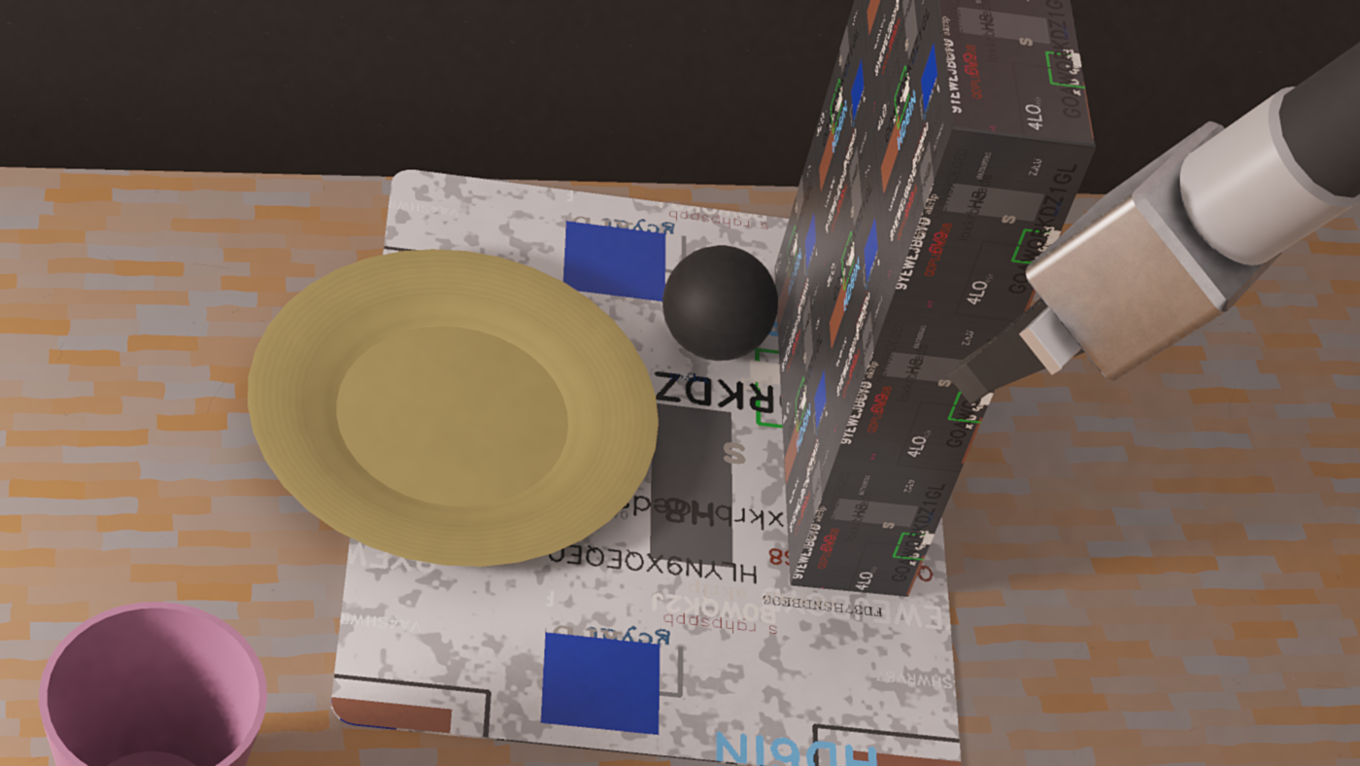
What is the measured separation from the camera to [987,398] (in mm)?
1059

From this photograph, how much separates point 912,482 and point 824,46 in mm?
565

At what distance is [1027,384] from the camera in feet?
4.169

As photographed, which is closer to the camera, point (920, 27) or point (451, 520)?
point (920, 27)

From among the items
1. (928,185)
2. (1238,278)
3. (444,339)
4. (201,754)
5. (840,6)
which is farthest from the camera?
(840,6)

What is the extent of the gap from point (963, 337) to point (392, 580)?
0.927ft

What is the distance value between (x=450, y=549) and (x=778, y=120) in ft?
1.985

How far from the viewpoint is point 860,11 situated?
1.138m

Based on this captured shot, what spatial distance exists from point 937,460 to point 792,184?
632mm

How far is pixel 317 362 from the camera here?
118.4cm

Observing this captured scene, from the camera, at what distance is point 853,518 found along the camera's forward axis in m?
1.121

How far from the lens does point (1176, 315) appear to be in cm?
85.7

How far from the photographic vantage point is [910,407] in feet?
3.487

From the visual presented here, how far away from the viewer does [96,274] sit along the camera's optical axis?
121.0cm

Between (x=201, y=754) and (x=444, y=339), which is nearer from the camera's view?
(x=201, y=754)

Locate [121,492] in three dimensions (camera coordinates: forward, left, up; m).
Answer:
(1.129, 0.251, -0.049)

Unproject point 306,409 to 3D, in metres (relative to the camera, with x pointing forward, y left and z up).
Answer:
(1.164, 0.173, -0.012)

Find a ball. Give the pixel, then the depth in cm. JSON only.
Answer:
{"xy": [720, 302], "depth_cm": 120.0}

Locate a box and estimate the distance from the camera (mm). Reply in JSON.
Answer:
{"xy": [914, 264], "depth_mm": 996}
